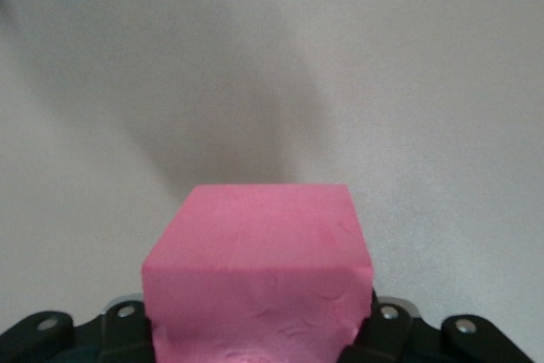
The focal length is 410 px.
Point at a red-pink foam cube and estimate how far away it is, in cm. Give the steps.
Location: (256, 276)
Opposite edges: (144, 283), (371, 283)
Span in the image = 371 − 144 = 227 px
Physical span ≈ 5.9 cm
Distance = focal length × physical span / span in the image = 410 × 5.9 / 227 = 10.7 cm
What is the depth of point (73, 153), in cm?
22.5
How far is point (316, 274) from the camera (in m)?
0.103
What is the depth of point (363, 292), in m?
0.105
